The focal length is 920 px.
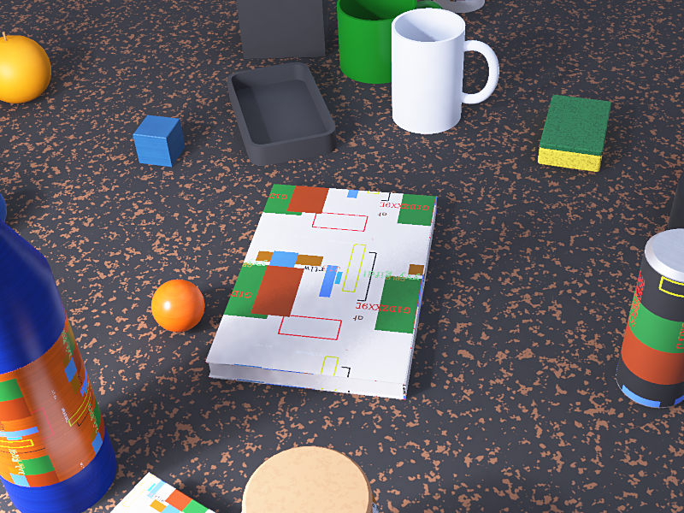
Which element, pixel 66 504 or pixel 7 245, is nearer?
pixel 7 245

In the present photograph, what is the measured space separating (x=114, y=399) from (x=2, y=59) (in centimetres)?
46.4

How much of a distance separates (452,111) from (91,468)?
52.2 centimetres

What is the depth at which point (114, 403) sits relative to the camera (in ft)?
2.306

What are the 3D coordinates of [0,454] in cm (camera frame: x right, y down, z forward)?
(-21.6, 12.5, 58.2)

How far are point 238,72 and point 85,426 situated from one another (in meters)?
0.528

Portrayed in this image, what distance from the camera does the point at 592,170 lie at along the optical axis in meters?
0.890

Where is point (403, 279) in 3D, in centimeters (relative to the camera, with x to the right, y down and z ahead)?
(5.1, 1.9, 76.4)

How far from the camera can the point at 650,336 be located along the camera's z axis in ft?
2.071

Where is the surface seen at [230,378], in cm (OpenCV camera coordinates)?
(-8.7, 9.5, 71.5)

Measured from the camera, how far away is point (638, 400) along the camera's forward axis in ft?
2.210

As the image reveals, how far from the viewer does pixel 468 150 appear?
0.927m

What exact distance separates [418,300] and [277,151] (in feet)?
0.834

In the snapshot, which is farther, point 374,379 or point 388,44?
point 388,44

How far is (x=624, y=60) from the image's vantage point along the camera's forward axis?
1045 mm

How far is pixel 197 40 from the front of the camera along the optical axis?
1.124 m

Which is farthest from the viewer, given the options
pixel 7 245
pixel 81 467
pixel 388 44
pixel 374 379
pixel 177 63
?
pixel 177 63

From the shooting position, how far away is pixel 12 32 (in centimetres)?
116.2

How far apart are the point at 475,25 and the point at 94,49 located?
1.528 feet

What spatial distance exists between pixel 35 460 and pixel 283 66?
1.879 ft

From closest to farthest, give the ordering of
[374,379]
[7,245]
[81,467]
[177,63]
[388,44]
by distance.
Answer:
1. [7,245]
2. [81,467]
3. [374,379]
4. [388,44]
5. [177,63]

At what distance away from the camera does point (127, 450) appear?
66.9cm
